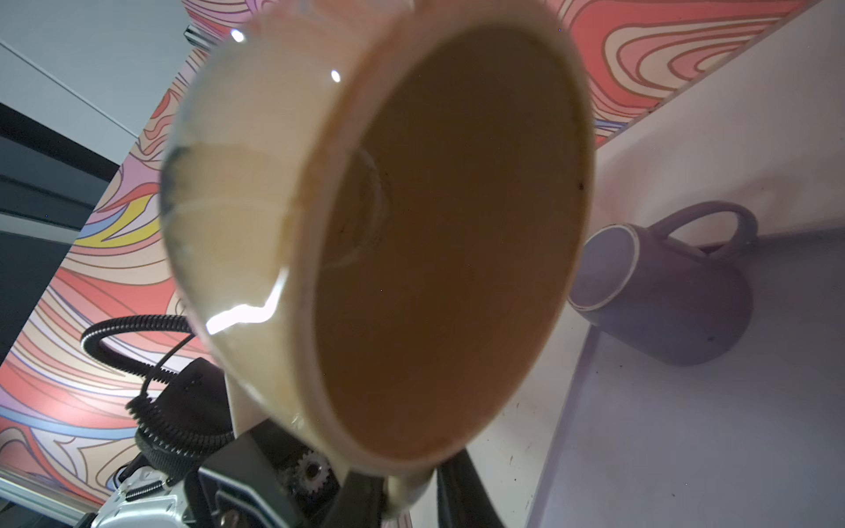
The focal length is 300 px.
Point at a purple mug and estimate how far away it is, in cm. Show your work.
Pixel: (661, 294)
Edges: (657, 359), (665, 217)
Size in pixels = sqrt((665 - 657)^2 + (359 - 217)^2) = 142 px
True size: about 10.4 cm
Depth = focal length * true size / size in pixels = 300 * 10.4 / 142 = 22.0 cm
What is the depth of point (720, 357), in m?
0.212
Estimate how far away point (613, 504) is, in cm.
23.8
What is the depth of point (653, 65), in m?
0.386
